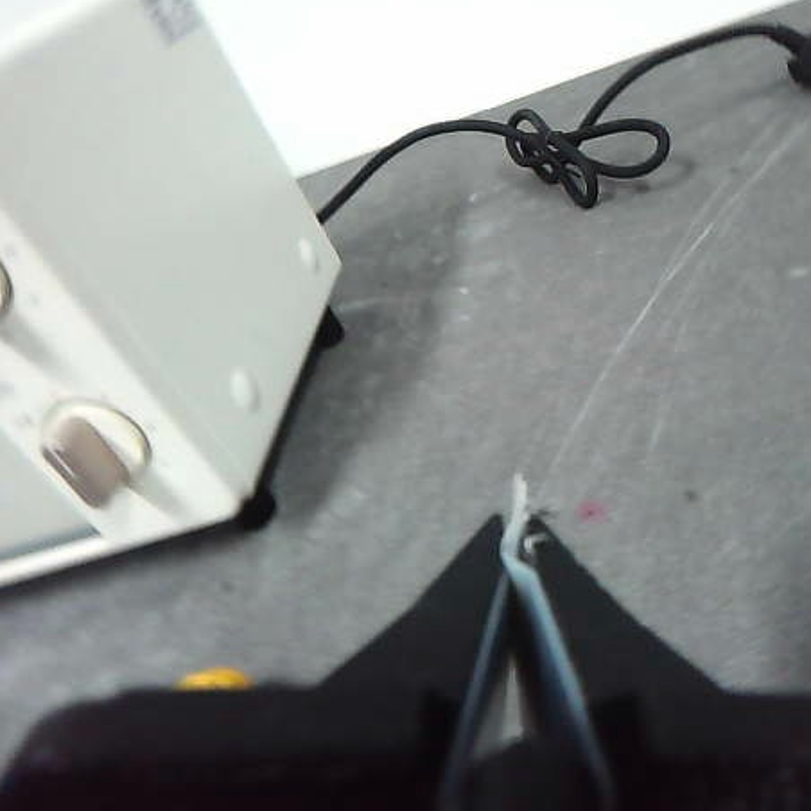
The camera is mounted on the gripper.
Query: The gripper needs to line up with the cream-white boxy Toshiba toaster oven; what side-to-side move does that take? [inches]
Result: Left: 5.4 inches.
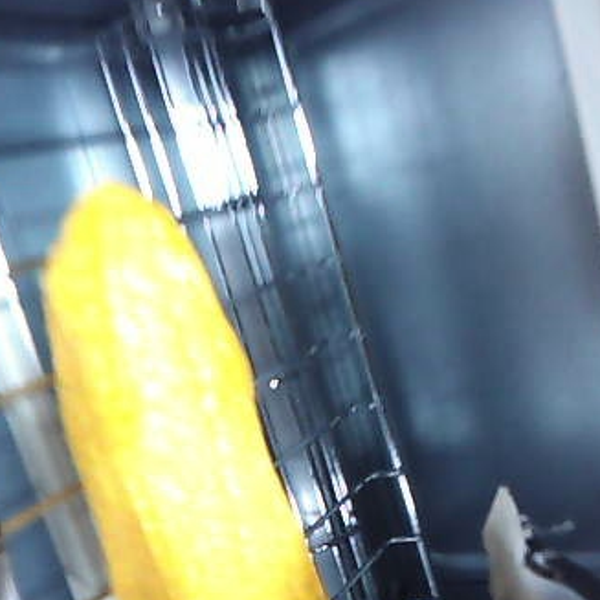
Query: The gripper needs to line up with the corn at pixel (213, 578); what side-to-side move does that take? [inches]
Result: Left: 0.3 inches.
